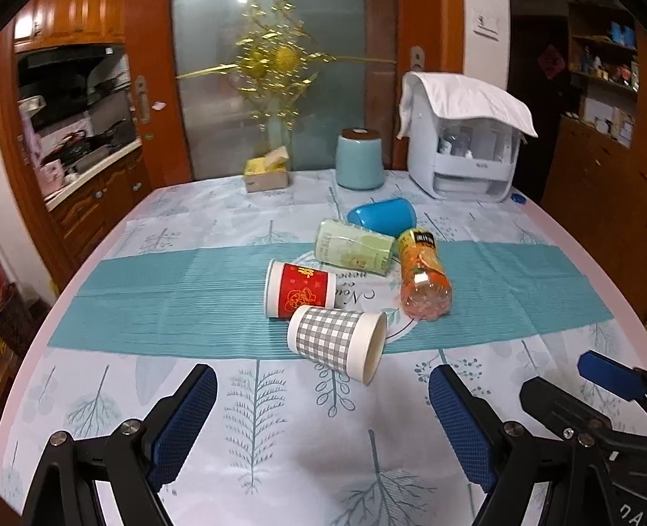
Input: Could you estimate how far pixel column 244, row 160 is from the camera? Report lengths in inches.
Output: 31.1
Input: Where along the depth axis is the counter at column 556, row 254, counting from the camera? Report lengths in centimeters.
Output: 46.8
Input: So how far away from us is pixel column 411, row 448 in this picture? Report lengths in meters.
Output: 0.213
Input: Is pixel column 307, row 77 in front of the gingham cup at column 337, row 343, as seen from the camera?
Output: No.
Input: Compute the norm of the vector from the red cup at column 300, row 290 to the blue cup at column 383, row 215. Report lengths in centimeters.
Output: 21.5
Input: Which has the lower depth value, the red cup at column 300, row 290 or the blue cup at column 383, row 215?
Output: red cup
